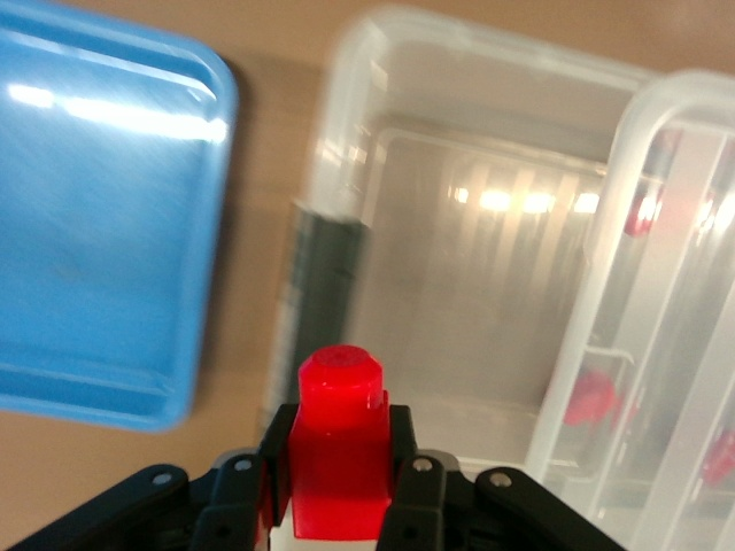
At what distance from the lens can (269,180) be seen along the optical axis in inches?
14.90

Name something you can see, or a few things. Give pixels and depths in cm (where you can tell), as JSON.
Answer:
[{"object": "lid", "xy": [678, 288]}, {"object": "red block", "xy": [337, 431], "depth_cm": 12.9}]

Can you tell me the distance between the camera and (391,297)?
41.1 cm

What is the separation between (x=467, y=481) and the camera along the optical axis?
11.9 cm

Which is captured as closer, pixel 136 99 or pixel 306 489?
pixel 306 489

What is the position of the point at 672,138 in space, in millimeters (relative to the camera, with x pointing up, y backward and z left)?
(78, -242, -165)

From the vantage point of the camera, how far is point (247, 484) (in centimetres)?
10.9

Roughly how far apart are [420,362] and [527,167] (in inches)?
7.99

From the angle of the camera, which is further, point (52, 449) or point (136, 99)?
point (52, 449)

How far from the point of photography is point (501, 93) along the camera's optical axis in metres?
0.27

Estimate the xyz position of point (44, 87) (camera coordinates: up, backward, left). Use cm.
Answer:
(15.2, -34.7, 25.7)

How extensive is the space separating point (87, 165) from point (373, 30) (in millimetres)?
283

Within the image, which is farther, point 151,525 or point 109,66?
point 109,66

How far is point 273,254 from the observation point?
394 mm

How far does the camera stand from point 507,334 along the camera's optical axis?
42.8 centimetres

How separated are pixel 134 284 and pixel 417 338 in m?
0.26

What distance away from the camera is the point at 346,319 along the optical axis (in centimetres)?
23.9

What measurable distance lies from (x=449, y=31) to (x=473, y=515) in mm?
202
